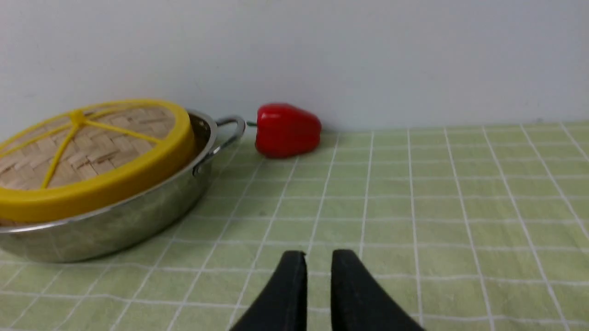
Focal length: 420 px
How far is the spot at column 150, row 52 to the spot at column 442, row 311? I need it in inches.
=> 18.3 inches
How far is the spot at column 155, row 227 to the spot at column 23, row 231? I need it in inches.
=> 4.0 inches
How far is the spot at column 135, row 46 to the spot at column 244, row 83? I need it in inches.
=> 5.9 inches
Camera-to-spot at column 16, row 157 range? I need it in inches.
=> 14.6 inches
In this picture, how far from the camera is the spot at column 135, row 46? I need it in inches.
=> 21.5 inches
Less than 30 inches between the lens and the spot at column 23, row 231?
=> Yes
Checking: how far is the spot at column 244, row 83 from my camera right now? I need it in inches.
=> 21.3 inches
